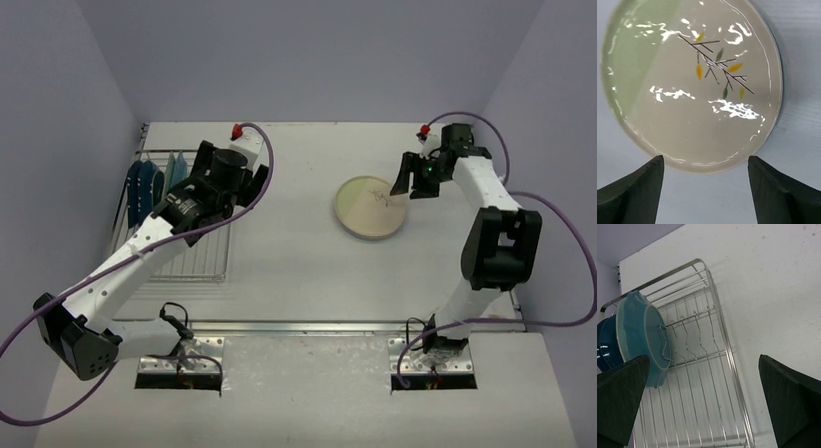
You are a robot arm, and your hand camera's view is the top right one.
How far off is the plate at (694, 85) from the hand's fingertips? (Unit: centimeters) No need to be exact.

11 cm

